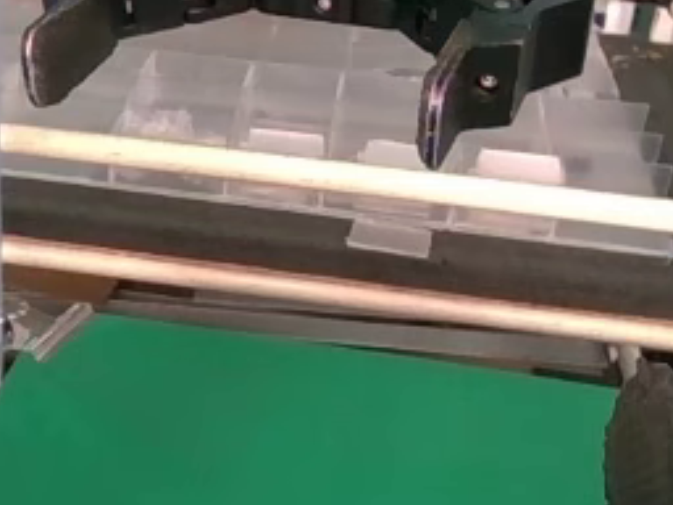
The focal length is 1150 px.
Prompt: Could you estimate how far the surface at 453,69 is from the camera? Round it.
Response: Roughly 0.29 metres

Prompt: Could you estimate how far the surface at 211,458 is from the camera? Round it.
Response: Roughly 0.71 metres

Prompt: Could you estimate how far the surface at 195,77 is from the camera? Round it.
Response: Roughly 1.18 metres

